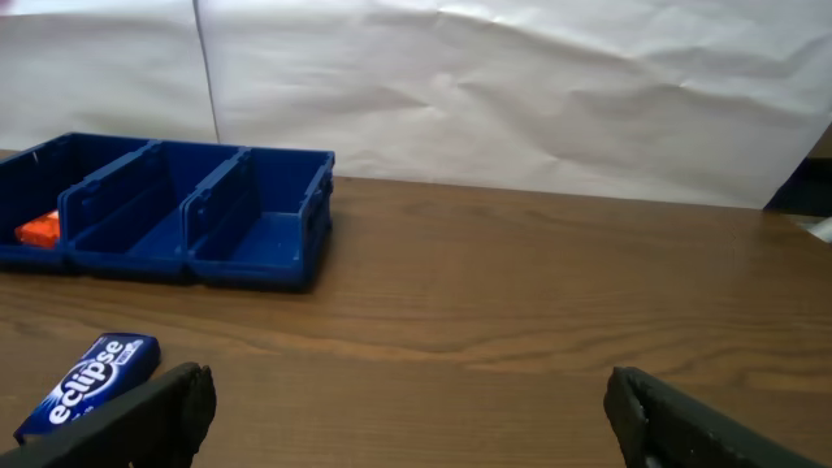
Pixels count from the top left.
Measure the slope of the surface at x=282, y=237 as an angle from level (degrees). 1 degree
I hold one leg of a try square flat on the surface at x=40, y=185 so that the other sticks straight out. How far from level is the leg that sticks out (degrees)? 3 degrees
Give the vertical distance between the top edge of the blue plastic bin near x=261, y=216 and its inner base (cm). 8.0 cm
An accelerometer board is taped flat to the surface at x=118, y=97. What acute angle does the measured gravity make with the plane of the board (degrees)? 1 degree
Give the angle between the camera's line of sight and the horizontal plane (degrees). 30 degrees
